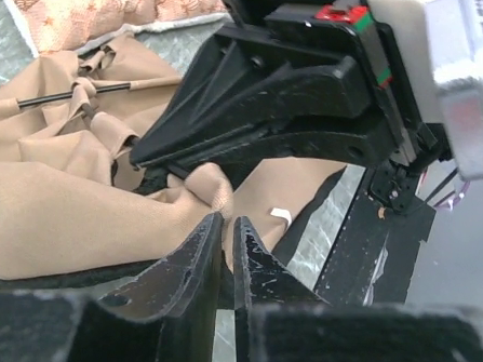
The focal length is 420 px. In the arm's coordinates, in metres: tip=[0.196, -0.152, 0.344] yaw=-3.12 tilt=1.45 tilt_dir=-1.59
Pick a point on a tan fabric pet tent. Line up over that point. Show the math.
Tan fabric pet tent: at (8, 193)
Where the gripper would land: (136, 360)
Error right in the picture ~ -0.091 m
Error up in the picture ~ 0.035 m
Picture right, in the arm's axes = (cos(yaw), sin(yaw)) = (cos(-3.12), sin(-3.12)) = (-1.000, -0.022)
Picture up, in the arm's axes = (-sin(yaw), cos(yaw)) = (0.022, -1.000)
Move = error right * picture right + error up * picture up = -0.091 * (-1.000, -0.022) + 0.035 * (0.022, -1.000) = (0.092, -0.033) m
New position = tip + move = (0.196, -0.152) + (0.092, -0.033) = (0.288, -0.185) m
Length of the move = sqrt(0.092**2 + (-0.033)**2) = 0.098 m
Lined up before moving (within 0.02 m)? 0.098 >= 0.02, so no
